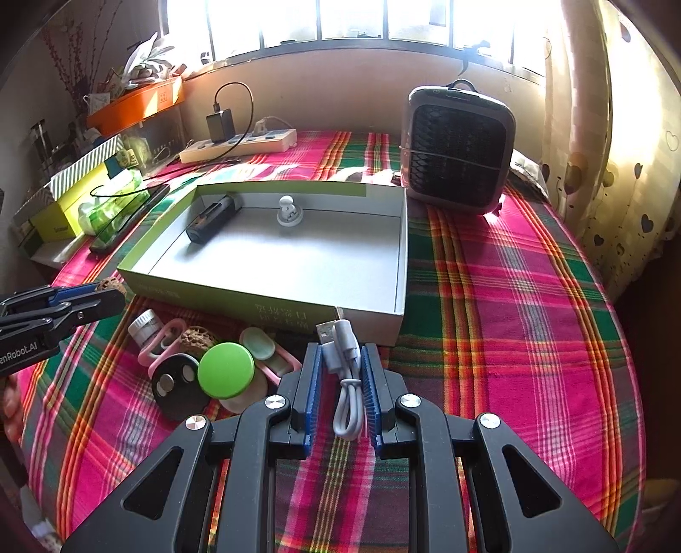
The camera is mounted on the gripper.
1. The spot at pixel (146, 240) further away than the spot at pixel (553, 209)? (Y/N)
N.
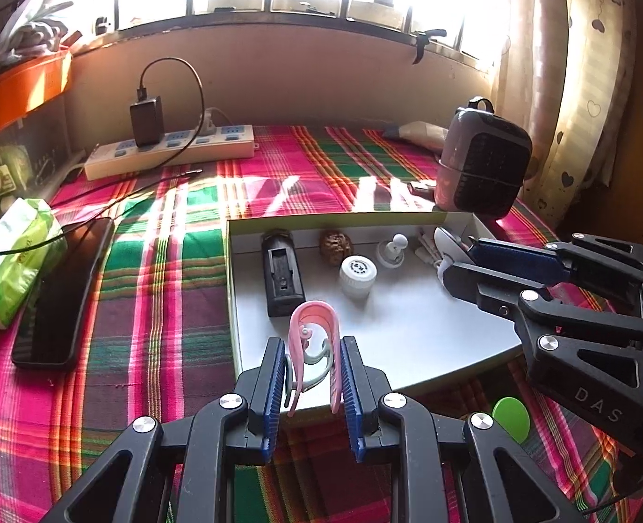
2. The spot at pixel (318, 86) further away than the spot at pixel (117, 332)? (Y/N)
Y.
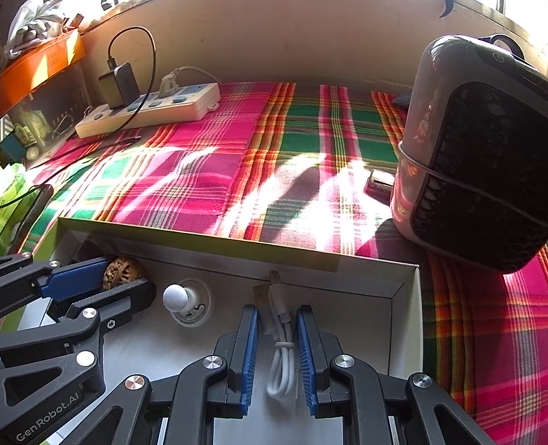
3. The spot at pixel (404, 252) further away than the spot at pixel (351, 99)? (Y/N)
N.
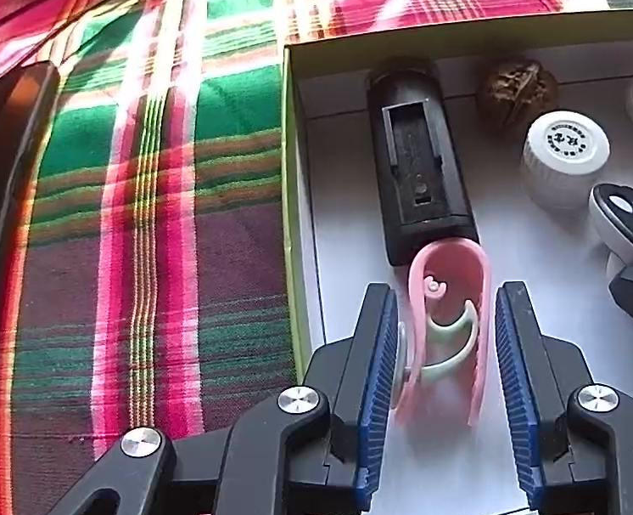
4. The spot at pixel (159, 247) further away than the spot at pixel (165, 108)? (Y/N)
N.
